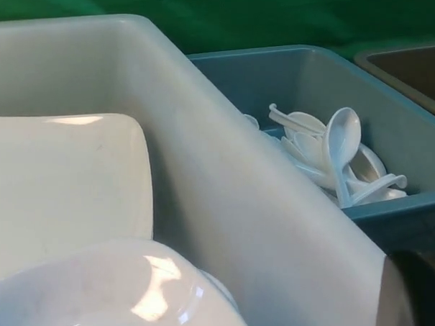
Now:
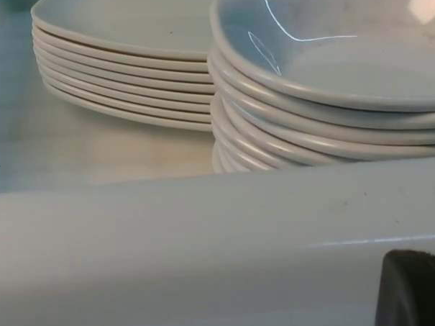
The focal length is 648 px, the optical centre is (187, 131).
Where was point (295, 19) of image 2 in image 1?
[36, 310]
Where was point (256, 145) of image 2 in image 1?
out of view
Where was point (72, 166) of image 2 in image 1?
out of view
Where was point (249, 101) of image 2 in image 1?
out of view
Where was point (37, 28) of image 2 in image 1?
out of view
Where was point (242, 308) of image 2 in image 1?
out of view
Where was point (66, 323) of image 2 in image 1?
out of view
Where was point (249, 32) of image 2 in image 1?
out of view
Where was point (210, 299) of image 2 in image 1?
out of view
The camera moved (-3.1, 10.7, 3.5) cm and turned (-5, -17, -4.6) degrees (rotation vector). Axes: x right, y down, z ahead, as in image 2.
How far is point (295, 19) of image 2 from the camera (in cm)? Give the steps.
Same point in image 1: (36, 310)
Lens distortion: small
With the camera's turn undone = (36, 310) rotated by (5, 17, 4.6) degrees = (221, 242)
Disparity in y = 242 − 19 = 223 px
Pixels from centre = 242 − 131 = 111 px
Depth = (focal length × move down − pixels from centre × move ahead) ÷ disparity = (648 × 10.7 − 111 × 3.5) ÷ 223 = (6933.6 − 388.5) ÷ 223 = 6545.1 ÷ 223 = 29.4 cm
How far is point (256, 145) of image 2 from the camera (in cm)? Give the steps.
Same point in image 1: out of view, so can't triangulate
Estimated depth ≈ 23.2 cm
